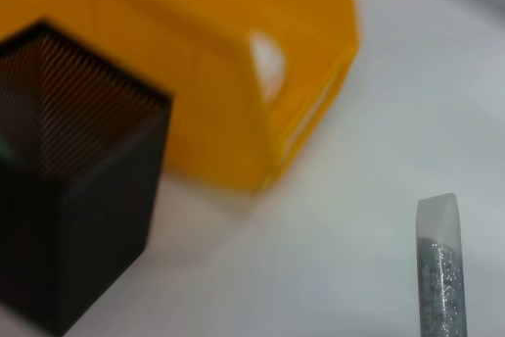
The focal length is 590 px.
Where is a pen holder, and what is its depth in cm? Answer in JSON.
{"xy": [68, 214], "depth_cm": 22.7}
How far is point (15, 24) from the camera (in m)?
0.347
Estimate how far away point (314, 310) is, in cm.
34.4
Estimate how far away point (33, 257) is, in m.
0.255
